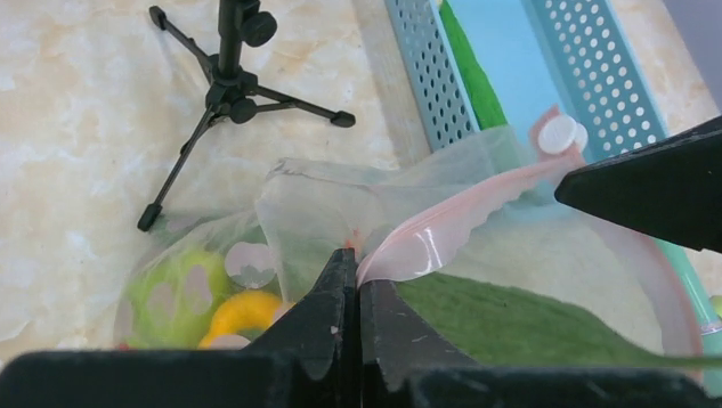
Give me the depth of pixel x=102, y=30.
A) 1.60m
B) 0.41m
C) 0.81m
D) 3.15m
-> B)
how far is pixel x=639, y=1 from pixel x=50, y=342 in real life
A) 1.59m
B) 0.76m
C) 0.36m
D) 3.34m
-> B)
what is the distance from camera to pixel x=603, y=0 minus the distance to pixel x=50, y=342
A) 0.08m
B) 0.17m
-> B)
I'm trying to tell which is farther from the camera, pixel x=282, y=155 or pixel x=211, y=58.
A) pixel x=211, y=58
B) pixel x=282, y=155
-> B)
What depth would a depth sensor at the camera report for pixel x=639, y=1?
A) 1.29m
B) 5.03m
C) 0.66m
D) 2.55m
-> C)
